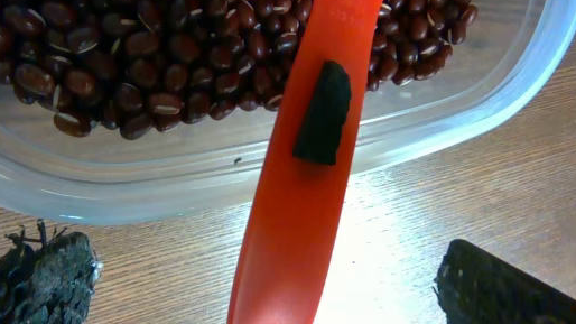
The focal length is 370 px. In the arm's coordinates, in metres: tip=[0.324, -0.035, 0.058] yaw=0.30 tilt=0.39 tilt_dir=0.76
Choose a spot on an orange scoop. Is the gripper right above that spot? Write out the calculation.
Orange scoop: pixel (288, 211)
Going straight down, the gripper lands at: (217, 165)
Gap right in the image ≈ -0.005 m (measured parallel to the ground, though from here the point appears right of the landing spot)
Gap up in the image ≈ 0.026 m (measured parallel to the ground, though from here the point appears below the landing spot)
Image right, in the arm's axes = (cos(yaw), sin(yaw)) = (cos(0.30), sin(0.30)) = (0.955, 0.296)
Image up, in the arm's axes = (-sin(yaw), cos(yaw)) = (-0.296, 0.955)
Move = gap right × image right + gap up × image up = -0.005 × (0.955, 0.296) + 0.026 × (-0.296, 0.955) = (-0.012, 0.023) m
New position = tip + move = (0.324, -0.035) + (-0.012, 0.023) = (0.312, -0.012) m
Length of the move = √((-0.012)² + 0.023²) = 0.026 m
Lined up (within 0.02 m)? 0.026 ≥ 0.02, so no
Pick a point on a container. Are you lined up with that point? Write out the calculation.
Container: pixel (113, 190)
Going straight down, the gripper lands at: (217, 165)
Gap right in the image ≈ -0.034 m
Gap up in the image ≈ 0.027 m (measured parallel to the ground, though from here the point appears below the landing spot)
Image right, in the arm's axes = (cos(yaw), sin(yaw)) = (cos(0.30), sin(0.30)) = (0.955, 0.296)
Image up, in the arm's axes = (-sin(yaw), cos(yaw)) = (-0.296, 0.955)
Move = gap right × image right + gap up × image up = -0.034 × (0.955, 0.296) + 0.027 × (-0.296, 0.955) = (-0.040, 0.016) m
New position = tip + move = (0.324, -0.035) + (-0.040, 0.016) = (0.284, -0.019) m
Length of the move = √((-0.040)² + 0.016²) = 0.043 m
Lined up (within 0.02 m)? 0.043 ≥ 0.02, so no
